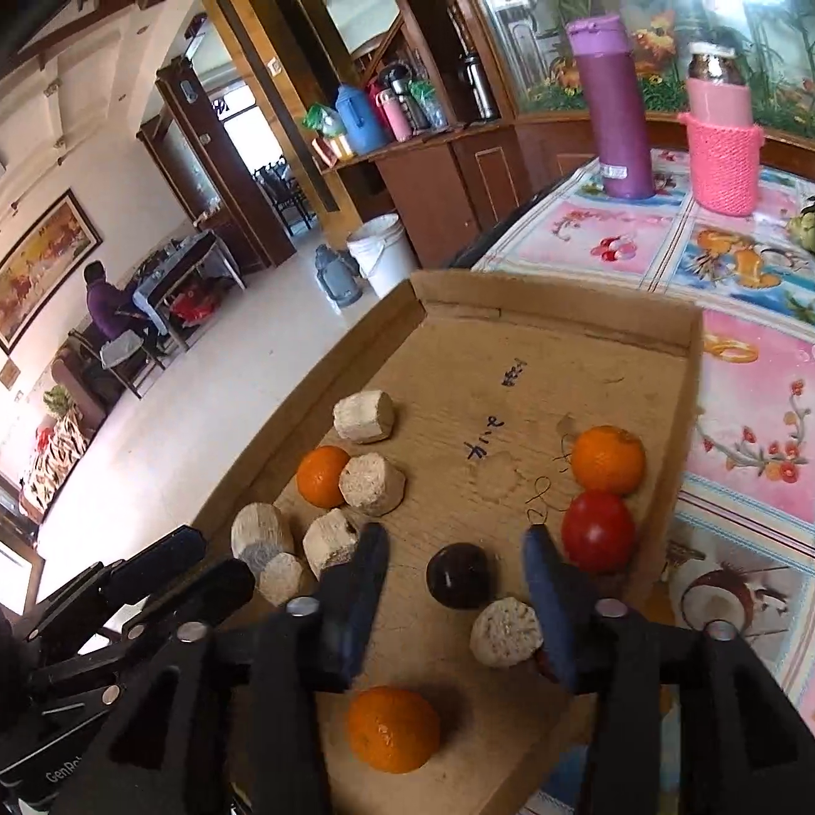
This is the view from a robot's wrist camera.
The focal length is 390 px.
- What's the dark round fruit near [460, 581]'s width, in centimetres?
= 2.5
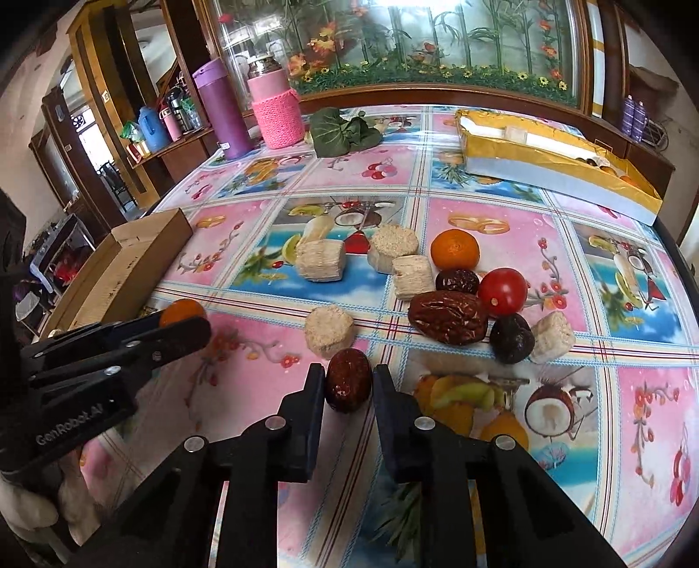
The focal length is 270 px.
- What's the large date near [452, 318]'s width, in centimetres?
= 2.7
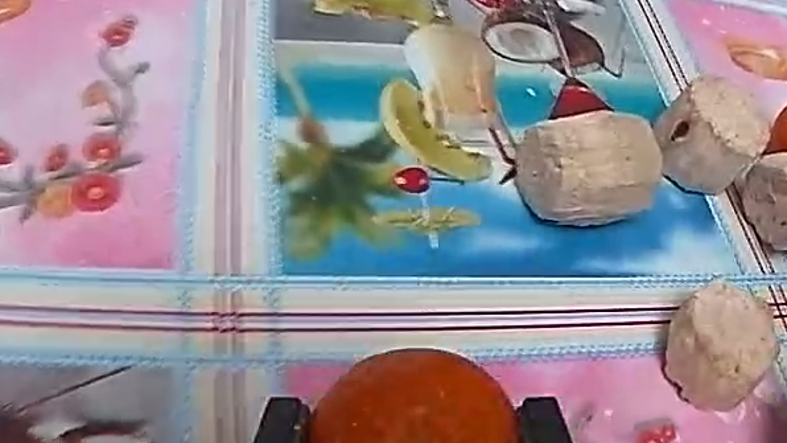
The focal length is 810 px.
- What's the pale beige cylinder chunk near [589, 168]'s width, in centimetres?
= 3.7
